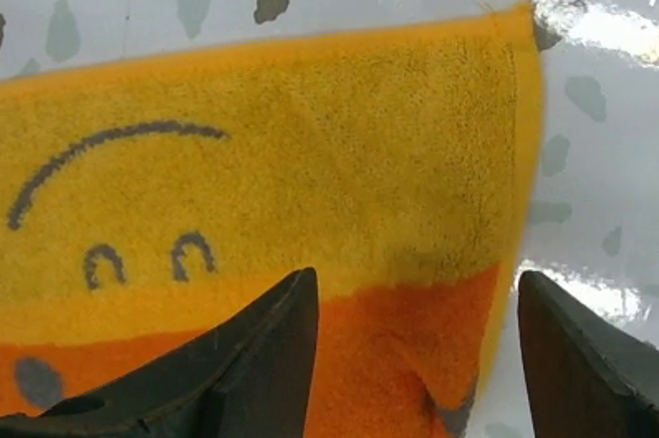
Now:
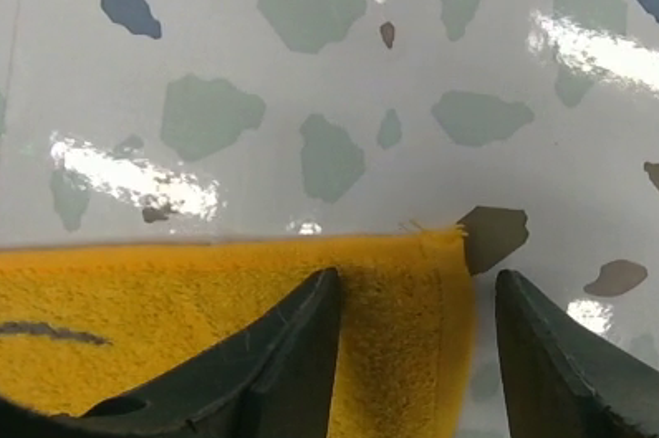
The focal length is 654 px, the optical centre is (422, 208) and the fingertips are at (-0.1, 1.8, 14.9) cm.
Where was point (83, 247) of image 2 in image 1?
[205, 49]
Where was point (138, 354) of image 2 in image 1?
[252, 145]
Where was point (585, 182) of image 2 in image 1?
out of view
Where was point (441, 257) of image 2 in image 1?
[512, 34]
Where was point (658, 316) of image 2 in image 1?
out of view
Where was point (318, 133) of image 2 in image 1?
out of view
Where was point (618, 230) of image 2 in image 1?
out of view
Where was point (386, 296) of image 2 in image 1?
[468, 68]
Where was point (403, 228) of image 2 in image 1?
[479, 8]
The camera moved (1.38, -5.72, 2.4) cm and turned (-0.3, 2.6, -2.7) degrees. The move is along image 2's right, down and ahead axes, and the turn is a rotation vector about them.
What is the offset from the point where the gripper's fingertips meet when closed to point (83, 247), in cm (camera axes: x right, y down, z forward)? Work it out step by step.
Match in image 1: (205, 49)
Lens distortion: small
Without the rotation = (205, 49) rotated by (0.3, -2.6, 2.7) degrees = (179, 32)
Parallax in y = 32 - 247 = -215 px
Pixels from centre = 32 - 208 = -176 px
Depth = (focal length · move down - pixels from centre · move ahead) / parallax = (654 · (-5.72) - (-176) · 2.4) / (-215) = (-3740.88 - (-422.4)) / (-215) = -3318.48 / (-215) = 15.4 cm
Right of the camera = (x - centre x) · depth / focal length = (83 - 422) · 15.4 / 654 = -8.0 cm
Down from the camera = (y - centre y) · depth / focal length = (247 - 208) · 15.4 / 654 = 0.9 cm
Offset = (right, down, depth) - fingertips = (-8.0, 0.9, 15.4) - (-0.1, 1.8, 14.9) = (-7.9, -0.9, 0.5) cm
Between the fingers? no
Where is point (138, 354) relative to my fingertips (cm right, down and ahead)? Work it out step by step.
Match in image 1: (252, 145)
Lens distortion: small
Without the rotation = (252, 145) rotated by (0.3, -2.6, 2.7) degrees = (223, 132)
Parallax in y = 132 - 354 = -222 px
Pixels from centre = 132 - 208 = -76 px
Depth = (focal length · move down - pixels from centre · move ahead) / parallax = (654 · (-5.72) - (-76) · 2.4) / (-222) = (-3740.88 - (-182.4)) / (-222) = -3558.48 / (-222) = 16.0 cm
Right of the camera = (x - centre x) · depth / focal length = (138 - 422) · 16.0 / 654 = -6.9 cm
Down from the camera = (y - centre y) · depth / focal length = (354 - 208) · 16.0 / 654 = 3.6 cm
Offset = (right, down, depth) - fingertips = (-6.9, 3.6, 16.0) - (-0.1, 1.8, 14.9) = (-6.8, 1.8, 1.1) cm
Between the fingers? no
